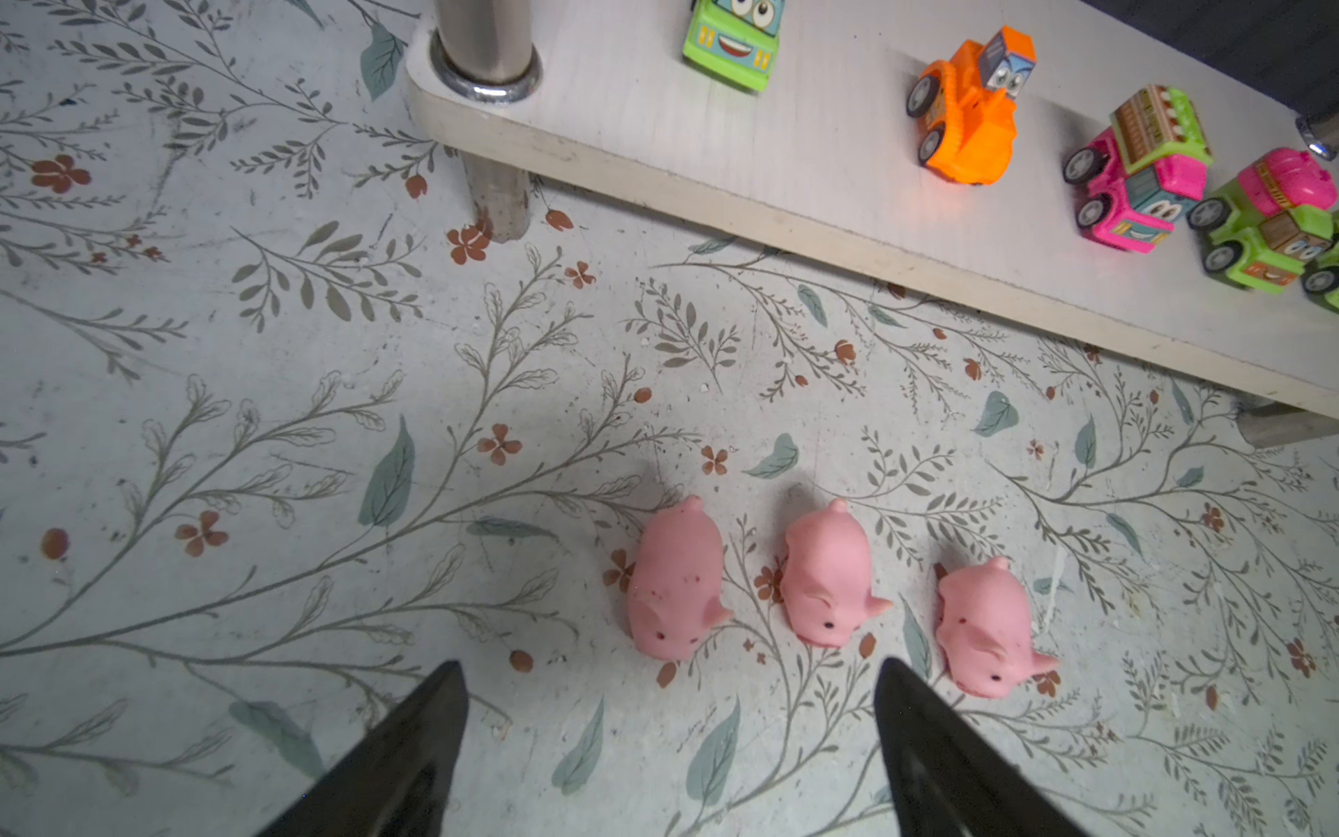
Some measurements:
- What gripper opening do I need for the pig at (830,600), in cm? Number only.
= 3.5
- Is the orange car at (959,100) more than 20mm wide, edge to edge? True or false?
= true
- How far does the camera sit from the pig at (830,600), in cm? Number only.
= 16.0
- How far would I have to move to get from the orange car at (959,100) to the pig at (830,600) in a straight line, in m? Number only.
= 0.172
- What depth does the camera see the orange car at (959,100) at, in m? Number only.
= 0.168
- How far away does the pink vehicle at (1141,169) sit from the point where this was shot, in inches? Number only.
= 7.1
